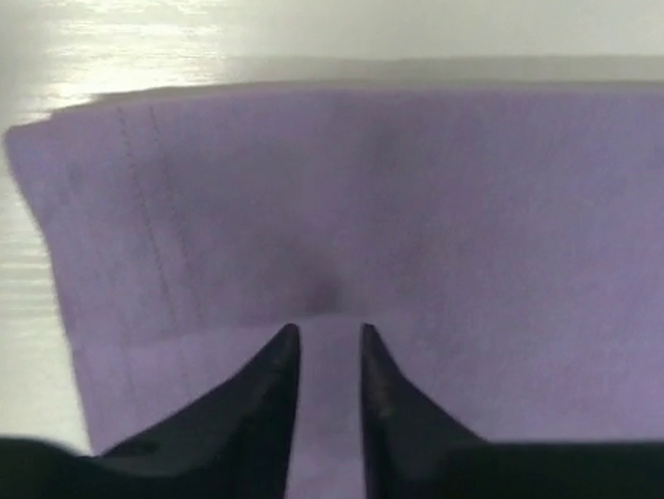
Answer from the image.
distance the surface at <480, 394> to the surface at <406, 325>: 33 mm
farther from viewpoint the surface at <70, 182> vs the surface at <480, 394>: the surface at <480, 394>
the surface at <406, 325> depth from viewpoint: 166 mm
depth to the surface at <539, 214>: 158 mm
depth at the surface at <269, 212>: 146 mm
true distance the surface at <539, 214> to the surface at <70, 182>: 117 mm
